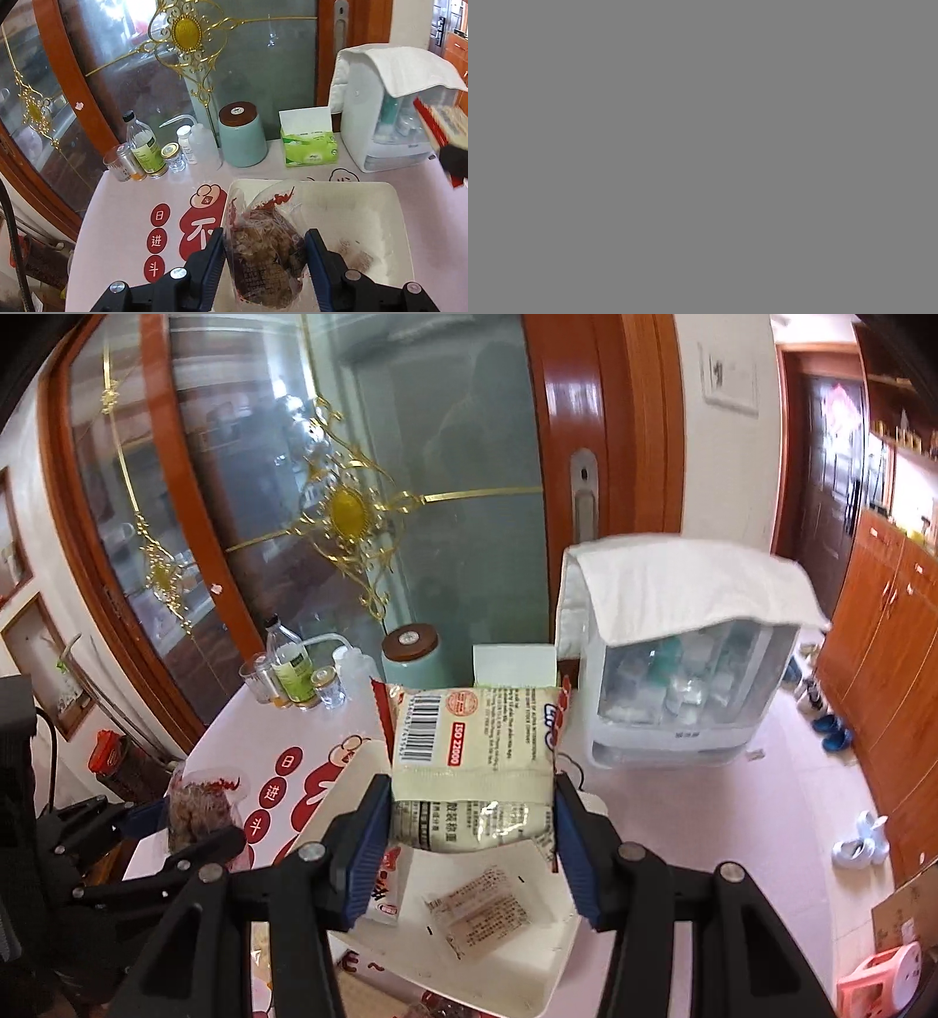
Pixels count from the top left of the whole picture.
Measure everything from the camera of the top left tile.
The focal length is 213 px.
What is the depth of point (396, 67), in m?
0.27
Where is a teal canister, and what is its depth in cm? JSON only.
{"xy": [242, 137], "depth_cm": 44.5}
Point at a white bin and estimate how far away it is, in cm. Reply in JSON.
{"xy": [400, 223], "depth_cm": 29.6}
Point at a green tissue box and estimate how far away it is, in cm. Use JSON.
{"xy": [309, 143], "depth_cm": 46.0}
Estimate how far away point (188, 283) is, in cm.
7.0
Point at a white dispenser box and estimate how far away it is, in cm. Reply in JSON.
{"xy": [385, 119], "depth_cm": 36.3}
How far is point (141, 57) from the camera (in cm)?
36.5
